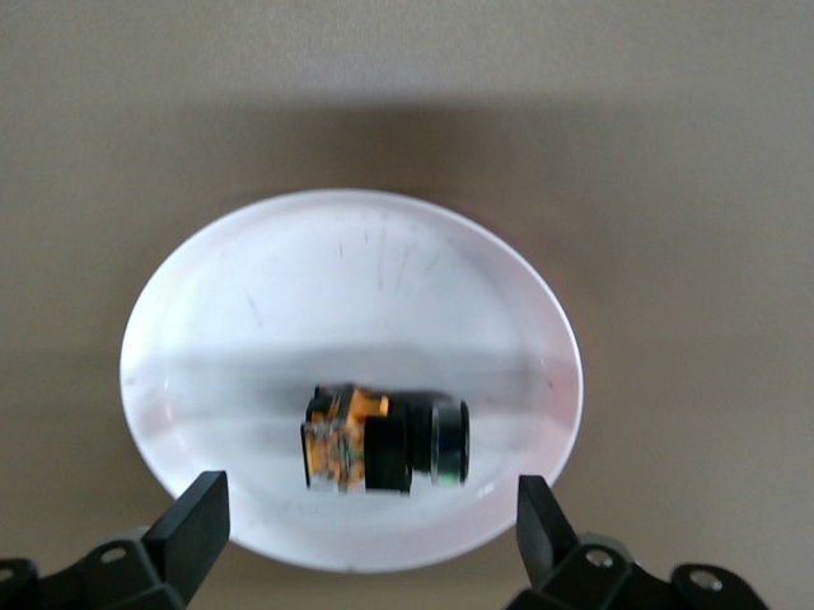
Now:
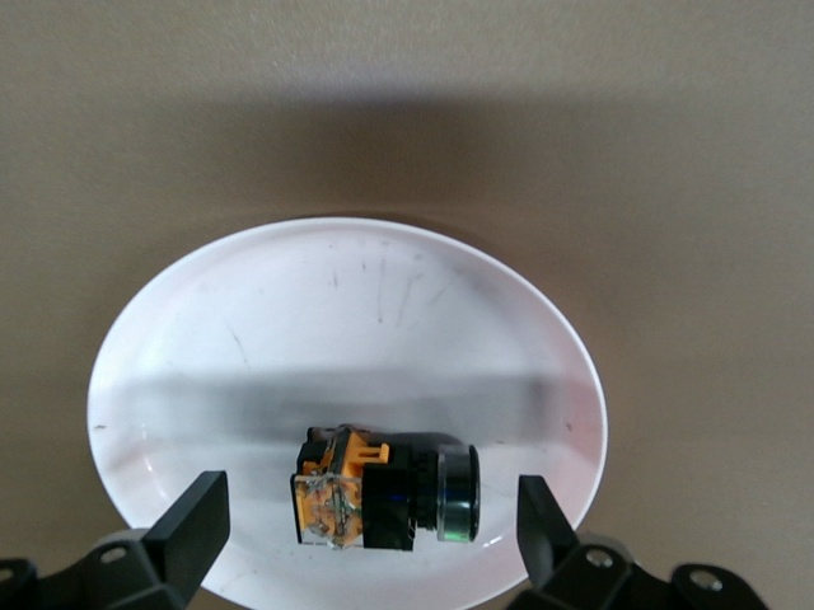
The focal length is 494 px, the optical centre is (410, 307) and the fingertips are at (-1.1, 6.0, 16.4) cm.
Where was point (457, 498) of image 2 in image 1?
[449, 447]
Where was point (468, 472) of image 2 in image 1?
[459, 423]
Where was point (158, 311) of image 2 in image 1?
[183, 278]
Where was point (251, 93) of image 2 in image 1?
[267, 81]
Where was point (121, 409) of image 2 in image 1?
[150, 369]
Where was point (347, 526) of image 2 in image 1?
[351, 471]
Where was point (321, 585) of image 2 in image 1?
[326, 531]
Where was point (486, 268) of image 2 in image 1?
[475, 238]
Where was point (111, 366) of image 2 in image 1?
[141, 329]
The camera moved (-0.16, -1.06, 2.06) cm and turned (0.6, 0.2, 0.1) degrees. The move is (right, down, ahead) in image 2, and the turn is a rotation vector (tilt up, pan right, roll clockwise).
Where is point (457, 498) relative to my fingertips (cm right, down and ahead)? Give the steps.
Same point in image 1: (449, 447)
Lens distortion: small
Without the rotation = (449, 447) rotated by (-0.6, -0.2, -0.1) degrees = (448, 452)
Shift in y = 452 - 498 = -46 px
Pixels from centre = 452 - 307 = 145 px
Depth = (focal length · move down - pixels from centre · move ahead) / shift = (494 · (-1.06) - 145 · 2.06) / (-46) = (-523.64 - 298.7) / (-46) = -822.34 / (-46) = 17.9 cm
Right of the camera = (x - centre x) · depth / focal length = (457 - 410) · 17.9 / 494 = 1.7 cm
Down from the camera = (y - centre y) · depth / focal length = (498 - 307) · 17.9 / 494 = 6.9 cm
From the fingertips = (right, down, depth) - fingertips = (1.7, 6.9, 17.9) - (-1.1, 6.0, 16.4) = (2.8, 0.9, 1.5) cm
Between the fingers? maybe
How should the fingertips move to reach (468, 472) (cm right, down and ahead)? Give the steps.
Same point in image 1: (459, 423)
Lens distortion: small
Without the rotation = (459, 423) rotated by (-0.6, -0.2, -0.1) degrees = (458, 428)
Shift in y = 428 - 472 = -44 px
Pixels from centre = 428 - 307 = 121 px
Depth = (focal length · move down - pixels from centre · move ahead) / shift = (494 · (-1.06) - 121 · 2.06) / (-44) = (-523.64 - 249.26) / (-44) = -772.9 / (-44) = 17.6 cm
Right of the camera = (x - centre x) · depth / focal length = (468 - 410) · 17.6 / 494 = 2.1 cm
Down from the camera = (y - centre y) · depth / focal length = (472 - 307) · 17.6 / 494 = 5.9 cm
From the fingertips = (right, down, depth) - fingertips = (2.1, 5.9, 17.6) - (-1.1, 6.0, 16.4) = (3.2, -0.1, 1.2) cm
Between the fingers? maybe
